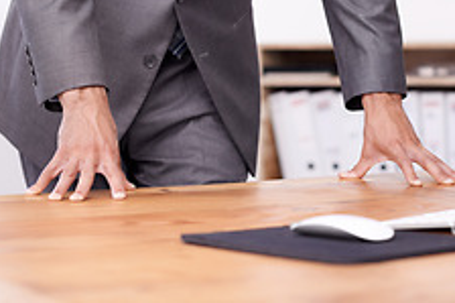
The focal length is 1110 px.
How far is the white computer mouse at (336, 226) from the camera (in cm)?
94.9
